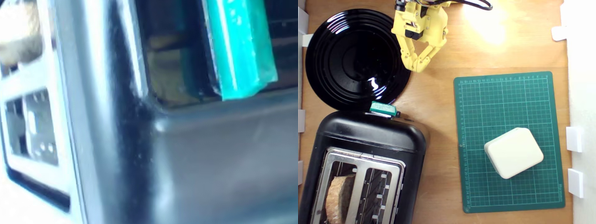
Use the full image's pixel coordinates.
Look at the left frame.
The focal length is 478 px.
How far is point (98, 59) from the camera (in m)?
0.20
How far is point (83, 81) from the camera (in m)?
0.21
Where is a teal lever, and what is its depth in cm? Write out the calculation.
Location: (238, 30)
Edges: (206, 36), (267, 24)
Size in pixels = √((267 − 206)² + (36 − 24)²) = 62 px
Actual size ≈ 2.8 cm
Distance = focal length × actual size ÷ size in pixels = 478 × 2.8 ÷ 62 = 21.6 cm
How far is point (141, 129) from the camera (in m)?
0.20
